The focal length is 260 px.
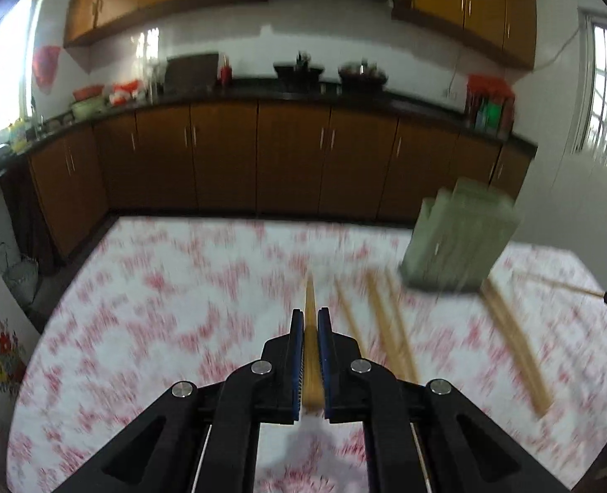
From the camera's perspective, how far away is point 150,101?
1198 millimetres

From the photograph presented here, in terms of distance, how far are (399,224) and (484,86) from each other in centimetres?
134.4

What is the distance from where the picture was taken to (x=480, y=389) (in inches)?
7.89

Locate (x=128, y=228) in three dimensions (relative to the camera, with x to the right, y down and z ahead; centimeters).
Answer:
(-30.5, -3.2, 37.4)

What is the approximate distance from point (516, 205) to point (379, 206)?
3.905ft

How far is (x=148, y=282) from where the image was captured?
28.9 cm

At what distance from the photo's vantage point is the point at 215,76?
144.5 centimetres

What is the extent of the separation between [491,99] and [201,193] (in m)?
2.204

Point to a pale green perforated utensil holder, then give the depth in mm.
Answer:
(462,244), 268 mm

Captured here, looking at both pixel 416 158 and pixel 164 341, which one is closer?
pixel 164 341

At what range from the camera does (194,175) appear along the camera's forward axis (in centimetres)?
138.8

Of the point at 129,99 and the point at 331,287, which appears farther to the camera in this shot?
the point at 129,99

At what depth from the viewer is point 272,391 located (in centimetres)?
7.1

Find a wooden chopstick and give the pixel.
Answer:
(310, 298)

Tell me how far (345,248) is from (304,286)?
10.3 centimetres

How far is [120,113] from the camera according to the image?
1.099 metres

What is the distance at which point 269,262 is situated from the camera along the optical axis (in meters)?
0.344

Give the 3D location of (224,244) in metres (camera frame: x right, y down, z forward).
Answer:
(-0.115, -0.003, 0.364)

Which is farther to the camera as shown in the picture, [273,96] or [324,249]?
[273,96]
